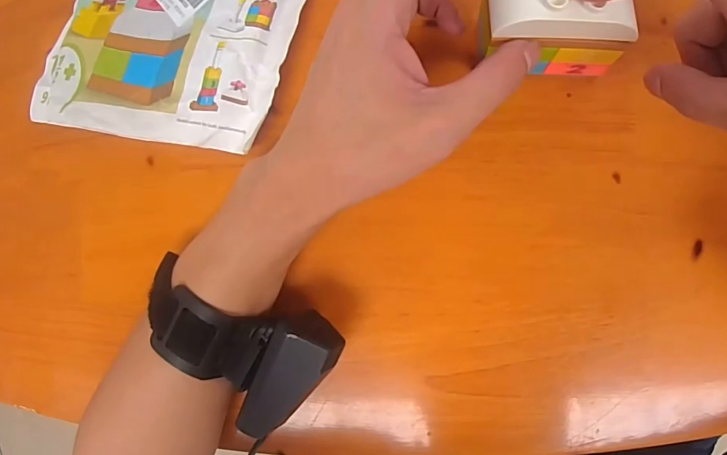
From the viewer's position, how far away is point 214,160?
26.8 cm

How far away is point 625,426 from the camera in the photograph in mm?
228

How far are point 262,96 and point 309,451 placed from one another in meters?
0.196

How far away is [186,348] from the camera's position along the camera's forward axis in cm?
20.5

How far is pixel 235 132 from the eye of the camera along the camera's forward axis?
25.1cm

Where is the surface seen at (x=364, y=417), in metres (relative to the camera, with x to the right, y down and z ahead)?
(-0.002, 0.103, 0.252)

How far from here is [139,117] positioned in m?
0.249

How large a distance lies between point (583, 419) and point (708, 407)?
8.3 centimetres

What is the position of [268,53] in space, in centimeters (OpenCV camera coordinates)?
(-5.5, -9.4, 25.2)

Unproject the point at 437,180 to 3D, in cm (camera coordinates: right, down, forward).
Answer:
(3.8, -2.4, 24.7)

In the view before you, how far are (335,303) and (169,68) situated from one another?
161 millimetres

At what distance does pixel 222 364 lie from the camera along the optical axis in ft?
0.720

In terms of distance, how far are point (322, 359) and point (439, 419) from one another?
78 mm

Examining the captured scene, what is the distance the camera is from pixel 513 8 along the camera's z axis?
171mm

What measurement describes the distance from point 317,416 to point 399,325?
7.1 cm

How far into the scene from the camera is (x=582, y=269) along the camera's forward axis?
23.6 cm

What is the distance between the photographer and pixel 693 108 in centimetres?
14.2
